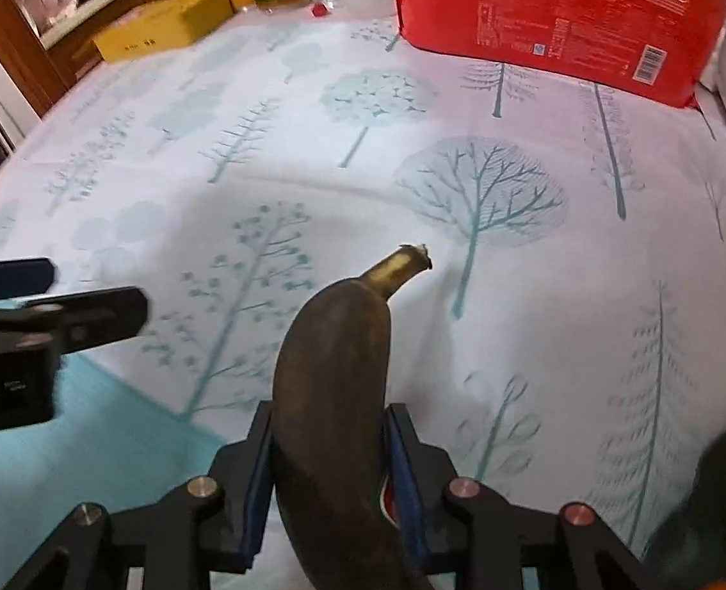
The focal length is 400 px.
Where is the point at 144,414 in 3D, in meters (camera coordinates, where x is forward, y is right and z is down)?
(0.158, -0.103, 0.056)

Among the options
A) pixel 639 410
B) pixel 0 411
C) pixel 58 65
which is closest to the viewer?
pixel 0 411

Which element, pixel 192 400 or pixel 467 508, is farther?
pixel 192 400

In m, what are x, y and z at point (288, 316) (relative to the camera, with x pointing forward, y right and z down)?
(0.176, -0.034, 0.010)

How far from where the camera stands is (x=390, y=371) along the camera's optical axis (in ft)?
0.522

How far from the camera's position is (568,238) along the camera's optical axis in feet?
0.597

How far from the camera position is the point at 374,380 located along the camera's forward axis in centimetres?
10.8

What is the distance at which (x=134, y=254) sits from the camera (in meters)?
0.205

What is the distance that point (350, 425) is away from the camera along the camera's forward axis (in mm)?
99

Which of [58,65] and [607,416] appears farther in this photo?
[58,65]

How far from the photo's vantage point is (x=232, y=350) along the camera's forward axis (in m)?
0.170

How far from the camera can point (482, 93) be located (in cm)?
24.5

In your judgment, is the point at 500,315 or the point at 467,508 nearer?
the point at 467,508

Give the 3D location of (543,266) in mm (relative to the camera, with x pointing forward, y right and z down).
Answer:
(176, 88, -14)

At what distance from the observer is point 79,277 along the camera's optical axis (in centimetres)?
20.3

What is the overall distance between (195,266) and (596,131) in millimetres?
274

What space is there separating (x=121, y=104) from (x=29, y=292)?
10.76 inches

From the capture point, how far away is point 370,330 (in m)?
0.110

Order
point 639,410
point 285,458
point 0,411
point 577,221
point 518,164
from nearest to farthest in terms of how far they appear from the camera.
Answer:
point 0,411 → point 285,458 → point 639,410 → point 577,221 → point 518,164

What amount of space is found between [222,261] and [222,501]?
5.72 inches

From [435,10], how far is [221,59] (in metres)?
0.210

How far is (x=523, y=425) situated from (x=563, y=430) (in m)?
0.018

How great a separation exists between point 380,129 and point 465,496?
21.7 cm
